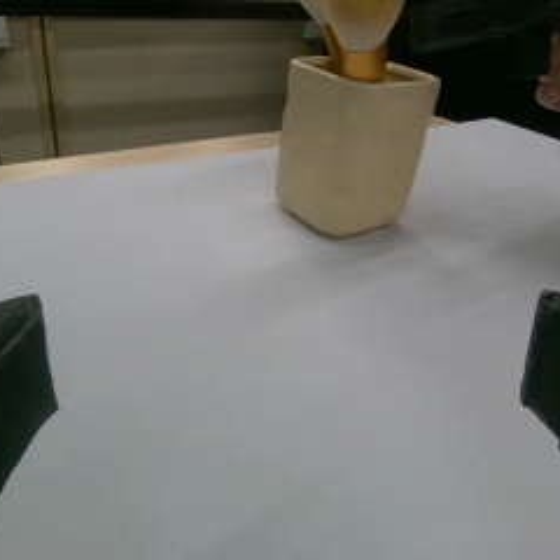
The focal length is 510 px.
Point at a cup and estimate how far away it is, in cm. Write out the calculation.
Position in the image: (353, 145)
Opposite edges: (344, 233), (363, 82)
Apparent size = √((363 - 344)² + (233 - 82)²) = 152 px
Physical size ≈ 10.1 cm
Distance = focal length × physical size / apparent size = 510 × 10.1 / 152 = 33.9 cm
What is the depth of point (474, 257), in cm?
35.6
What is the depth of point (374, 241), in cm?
36.4
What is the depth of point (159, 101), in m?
1.606
